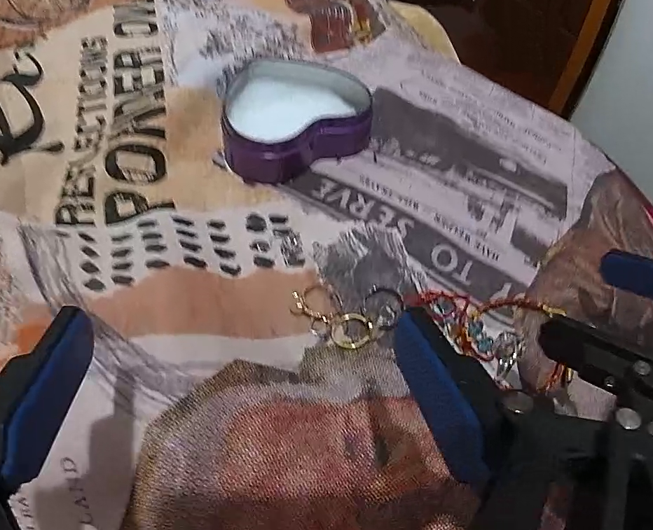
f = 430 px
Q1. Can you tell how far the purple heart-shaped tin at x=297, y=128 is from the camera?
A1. ~25.4 cm

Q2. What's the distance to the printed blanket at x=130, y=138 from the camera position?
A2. ~24.0 cm

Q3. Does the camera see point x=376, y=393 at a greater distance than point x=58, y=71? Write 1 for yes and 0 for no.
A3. 0

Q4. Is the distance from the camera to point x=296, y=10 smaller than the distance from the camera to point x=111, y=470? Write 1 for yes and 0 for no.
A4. 0

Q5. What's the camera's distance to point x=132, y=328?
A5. ~16.2 cm

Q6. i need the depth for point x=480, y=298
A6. ~22.2 cm

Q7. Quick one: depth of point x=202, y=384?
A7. ~15.5 cm

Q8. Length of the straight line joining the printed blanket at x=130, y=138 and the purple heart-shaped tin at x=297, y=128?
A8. ~10.5 cm

